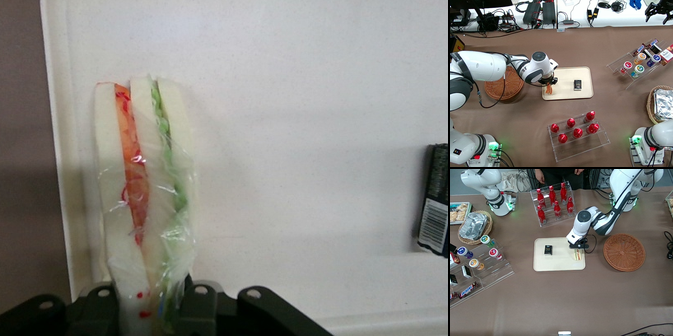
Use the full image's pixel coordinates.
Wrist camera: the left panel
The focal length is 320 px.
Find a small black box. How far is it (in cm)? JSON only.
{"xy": [440, 199], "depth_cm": 20.9}
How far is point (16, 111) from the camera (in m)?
0.19
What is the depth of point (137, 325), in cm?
11.4
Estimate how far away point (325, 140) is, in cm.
21.2
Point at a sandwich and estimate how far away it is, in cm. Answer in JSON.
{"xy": [142, 203], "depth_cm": 12.8}
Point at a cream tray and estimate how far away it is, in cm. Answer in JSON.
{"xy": [302, 105], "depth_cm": 20.7}
